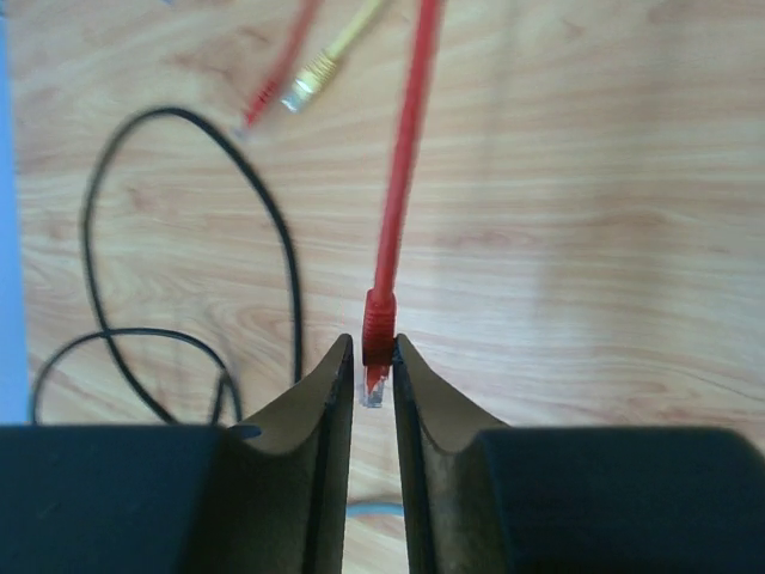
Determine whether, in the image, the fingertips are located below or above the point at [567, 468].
In the image, the fingertips are above the point at [567, 468].
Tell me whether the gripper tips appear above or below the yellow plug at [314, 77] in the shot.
In the shot, the gripper tips are below the yellow plug at [314, 77].
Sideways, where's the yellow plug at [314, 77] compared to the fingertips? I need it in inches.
That's 1.4 inches to the left.
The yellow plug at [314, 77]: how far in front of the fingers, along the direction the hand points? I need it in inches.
Roughly 7.7 inches ahead of the tips.
